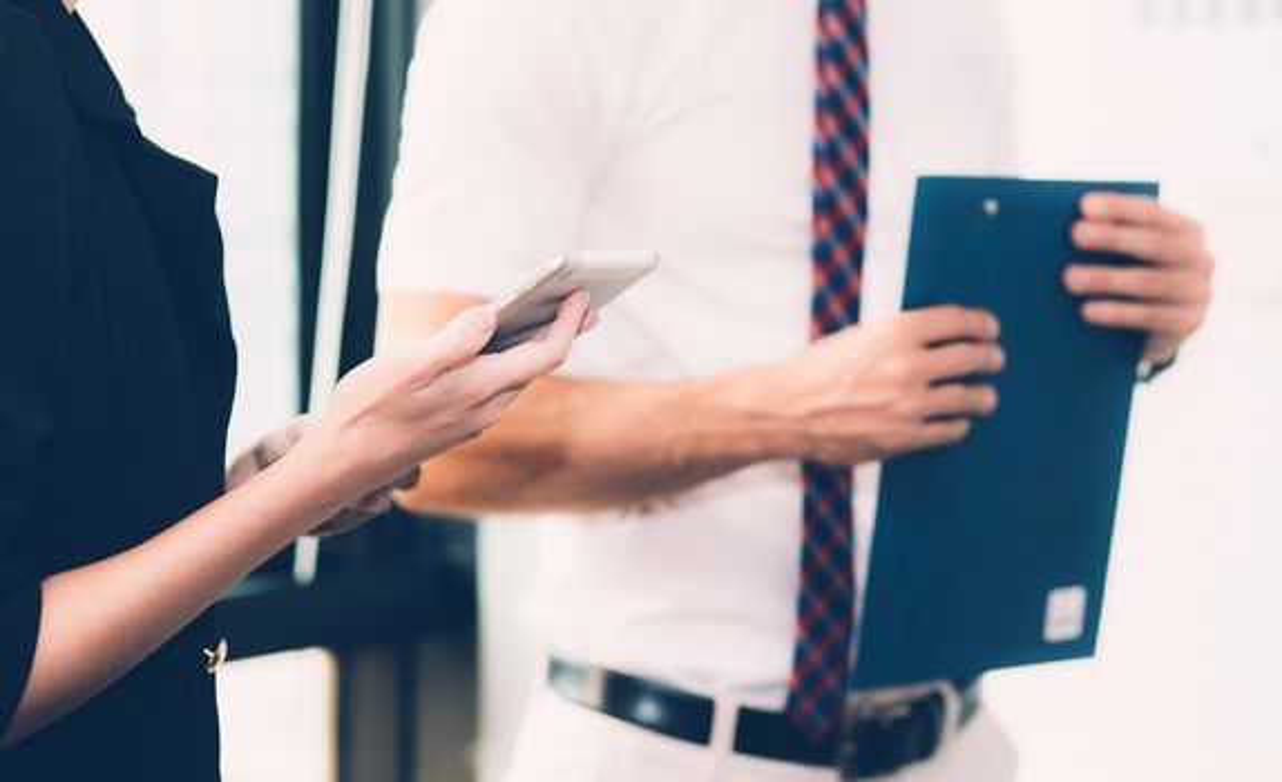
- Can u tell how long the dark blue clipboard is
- ~0.33 meters.
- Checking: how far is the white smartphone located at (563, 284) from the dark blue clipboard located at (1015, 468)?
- ~0.42 meters.
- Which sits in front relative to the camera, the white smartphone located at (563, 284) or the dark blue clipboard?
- The white smartphone.
